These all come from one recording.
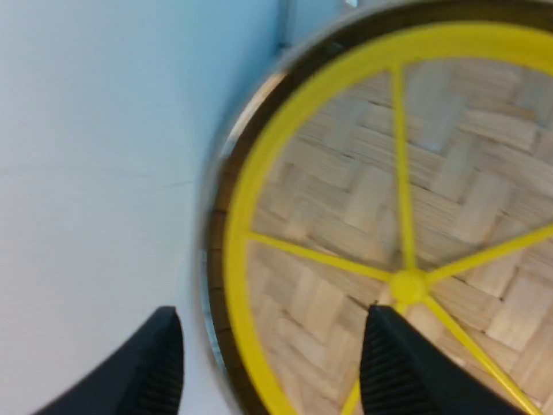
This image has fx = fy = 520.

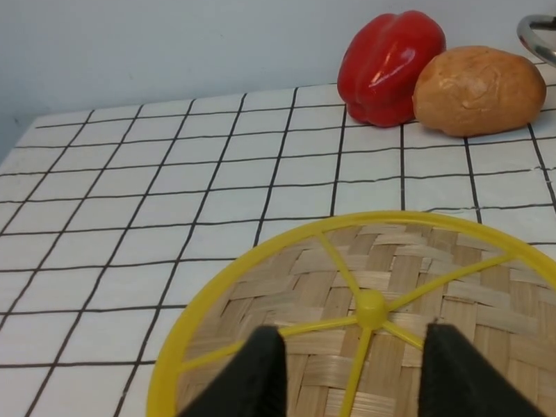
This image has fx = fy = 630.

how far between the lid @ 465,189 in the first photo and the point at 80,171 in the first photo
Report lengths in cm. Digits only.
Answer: 17.9
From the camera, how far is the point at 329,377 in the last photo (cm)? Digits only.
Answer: 28.1
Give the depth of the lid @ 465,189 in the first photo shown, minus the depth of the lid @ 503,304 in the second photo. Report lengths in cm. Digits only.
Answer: -4.5
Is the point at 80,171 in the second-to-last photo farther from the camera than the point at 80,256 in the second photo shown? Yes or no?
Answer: No.
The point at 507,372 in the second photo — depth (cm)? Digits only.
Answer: 26.6
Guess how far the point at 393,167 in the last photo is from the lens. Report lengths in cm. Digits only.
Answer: 42.7
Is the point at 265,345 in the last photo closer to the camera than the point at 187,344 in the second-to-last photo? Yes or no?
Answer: Yes.
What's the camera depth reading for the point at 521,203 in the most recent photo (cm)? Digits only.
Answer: 37.2
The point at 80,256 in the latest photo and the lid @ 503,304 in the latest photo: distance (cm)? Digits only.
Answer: 26.1
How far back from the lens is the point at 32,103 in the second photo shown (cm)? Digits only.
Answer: 58.5
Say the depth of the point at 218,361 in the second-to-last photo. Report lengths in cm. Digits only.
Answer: 28.6
